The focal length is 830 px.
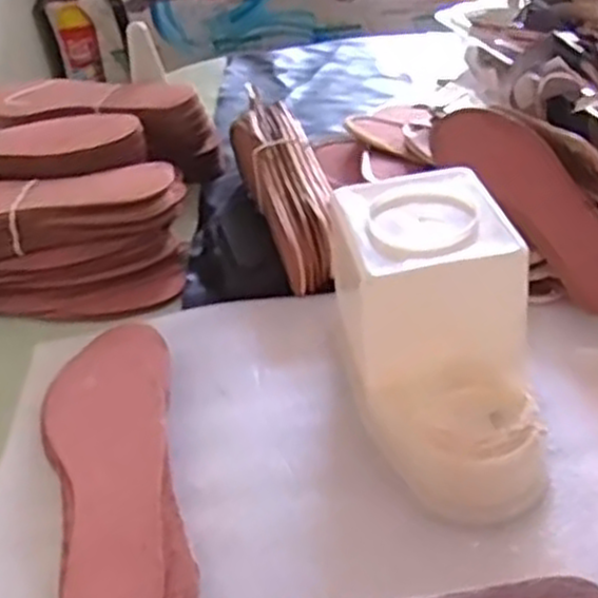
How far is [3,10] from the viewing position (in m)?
1.106

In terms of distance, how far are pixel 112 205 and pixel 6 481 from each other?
221 millimetres

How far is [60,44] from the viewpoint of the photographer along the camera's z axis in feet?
4.066

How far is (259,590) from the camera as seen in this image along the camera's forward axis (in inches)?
16.74

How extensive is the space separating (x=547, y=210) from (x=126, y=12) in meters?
0.838

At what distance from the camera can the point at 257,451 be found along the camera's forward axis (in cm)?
50.3

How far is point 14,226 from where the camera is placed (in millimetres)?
660

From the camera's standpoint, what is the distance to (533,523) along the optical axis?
0.443m

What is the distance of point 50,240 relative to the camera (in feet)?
2.178

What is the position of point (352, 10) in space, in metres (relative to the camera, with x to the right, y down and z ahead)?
(0.081, -0.440, 1.229)

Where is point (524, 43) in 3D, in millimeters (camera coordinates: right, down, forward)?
(197, -222, 699)

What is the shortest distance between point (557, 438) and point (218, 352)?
22.7cm

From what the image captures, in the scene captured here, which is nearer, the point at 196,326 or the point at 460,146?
the point at 196,326

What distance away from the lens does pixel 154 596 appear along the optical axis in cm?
41.0

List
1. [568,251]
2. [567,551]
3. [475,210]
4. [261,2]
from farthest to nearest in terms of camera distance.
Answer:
[261,2]
[568,251]
[475,210]
[567,551]

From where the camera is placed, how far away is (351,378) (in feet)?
1.764

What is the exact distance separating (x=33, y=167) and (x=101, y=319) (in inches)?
6.18

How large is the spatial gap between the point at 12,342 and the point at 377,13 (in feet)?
2.740

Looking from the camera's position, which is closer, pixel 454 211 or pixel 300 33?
pixel 454 211

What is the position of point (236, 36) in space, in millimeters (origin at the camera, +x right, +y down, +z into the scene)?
(-95, -398, 1235)

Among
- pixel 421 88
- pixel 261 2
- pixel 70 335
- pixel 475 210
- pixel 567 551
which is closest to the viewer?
pixel 567 551

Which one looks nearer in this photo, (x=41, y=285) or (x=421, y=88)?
(x=41, y=285)

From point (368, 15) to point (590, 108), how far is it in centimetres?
70.6
